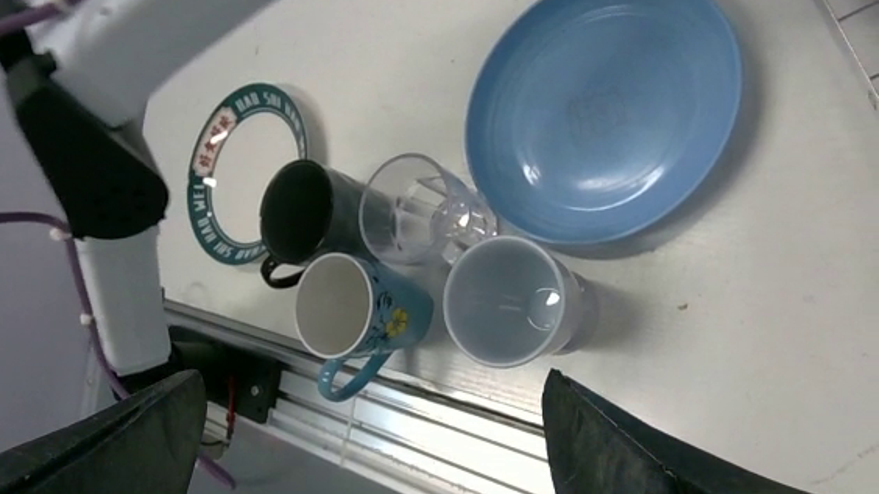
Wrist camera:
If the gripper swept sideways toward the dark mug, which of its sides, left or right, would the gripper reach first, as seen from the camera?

Right.

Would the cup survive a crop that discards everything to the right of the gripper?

Yes.

